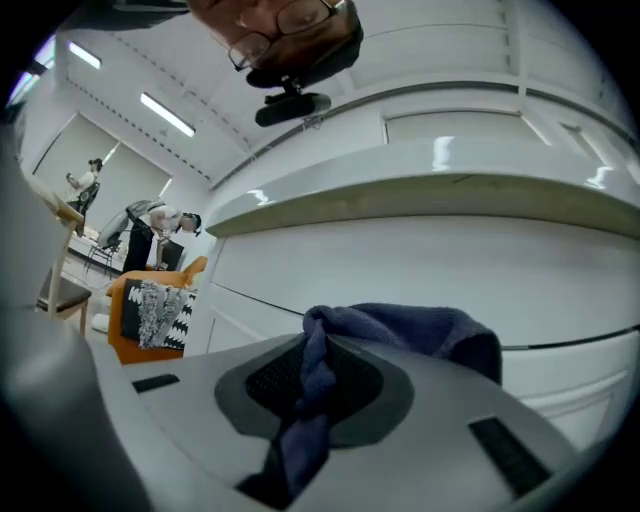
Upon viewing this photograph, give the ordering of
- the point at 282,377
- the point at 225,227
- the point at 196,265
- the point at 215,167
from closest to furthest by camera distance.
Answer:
the point at 282,377 → the point at 225,227 → the point at 196,265 → the point at 215,167

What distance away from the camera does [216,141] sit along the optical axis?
6.536 ft

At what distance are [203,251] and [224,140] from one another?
6.597ft

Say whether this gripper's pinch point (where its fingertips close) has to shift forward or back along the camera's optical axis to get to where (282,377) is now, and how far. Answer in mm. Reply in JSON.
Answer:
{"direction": "back", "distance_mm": 33}

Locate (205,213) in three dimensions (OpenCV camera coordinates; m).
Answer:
(-2.134, -0.827, 2.350)

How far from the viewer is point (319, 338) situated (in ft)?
0.326

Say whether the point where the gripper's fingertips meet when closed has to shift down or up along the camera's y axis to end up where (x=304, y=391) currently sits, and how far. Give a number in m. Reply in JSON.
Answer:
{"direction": "down", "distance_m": 0.043}

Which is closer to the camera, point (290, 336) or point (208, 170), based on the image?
point (290, 336)

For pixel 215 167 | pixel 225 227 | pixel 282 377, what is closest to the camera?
pixel 282 377

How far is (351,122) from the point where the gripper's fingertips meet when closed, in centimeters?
169.0

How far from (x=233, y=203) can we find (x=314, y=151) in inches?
50.51

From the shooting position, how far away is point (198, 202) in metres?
2.695

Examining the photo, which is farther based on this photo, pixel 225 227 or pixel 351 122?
pixel 351 122

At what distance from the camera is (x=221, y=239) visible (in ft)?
0.870

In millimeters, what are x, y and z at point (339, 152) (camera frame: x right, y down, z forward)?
(141, -788, 989)

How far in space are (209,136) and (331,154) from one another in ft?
8.566

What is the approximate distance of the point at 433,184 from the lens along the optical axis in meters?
0.077

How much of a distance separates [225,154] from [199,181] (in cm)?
103.0

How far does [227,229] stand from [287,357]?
0.230 m

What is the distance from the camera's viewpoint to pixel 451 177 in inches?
2.68

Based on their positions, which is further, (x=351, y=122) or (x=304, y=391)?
(x=351, y=122)

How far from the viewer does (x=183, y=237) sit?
7.708 feet

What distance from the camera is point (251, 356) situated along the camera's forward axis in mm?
68

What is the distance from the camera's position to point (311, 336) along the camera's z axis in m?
0.102

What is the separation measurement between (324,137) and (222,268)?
1534 mm

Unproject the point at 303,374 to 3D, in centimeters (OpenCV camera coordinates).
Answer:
(-1.2, 8.3, 9.2)

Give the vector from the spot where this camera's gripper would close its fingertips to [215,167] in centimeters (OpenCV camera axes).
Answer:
(-228.3, -202.9, 250.7)
